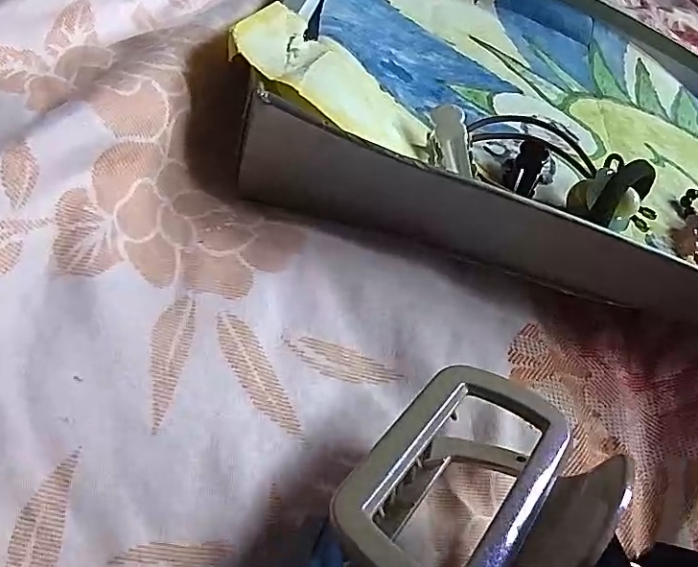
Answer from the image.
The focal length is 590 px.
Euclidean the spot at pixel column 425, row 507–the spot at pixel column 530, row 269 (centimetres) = 8.4
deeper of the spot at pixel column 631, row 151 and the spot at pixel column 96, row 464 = spot at pixel column 631, row 151
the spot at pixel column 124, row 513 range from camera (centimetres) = 10.4
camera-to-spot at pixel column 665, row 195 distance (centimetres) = 25.4
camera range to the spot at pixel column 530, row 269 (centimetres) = 18.1
